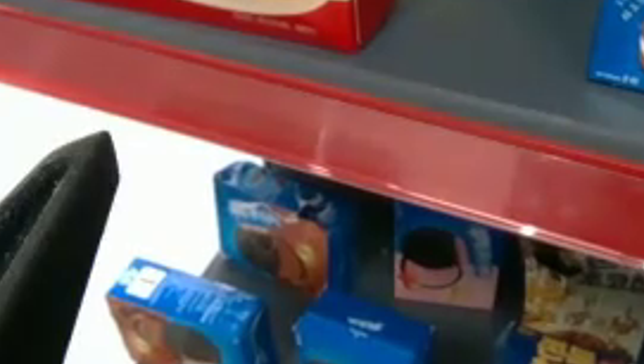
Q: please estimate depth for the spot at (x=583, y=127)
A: It's roughly 30.9 cm from the lens.
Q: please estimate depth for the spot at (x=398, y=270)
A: It's roughly 72.7 cm from the lens.
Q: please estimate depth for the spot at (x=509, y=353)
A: It's roughly 52.5 cm from the lens.
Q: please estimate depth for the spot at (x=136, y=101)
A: It's roughly 39.3 cm from the lens.
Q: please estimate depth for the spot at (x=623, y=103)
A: It's roughly 31.8 cm from the lens.
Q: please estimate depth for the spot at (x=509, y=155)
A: It's roughly 31.5 cm from the lens.
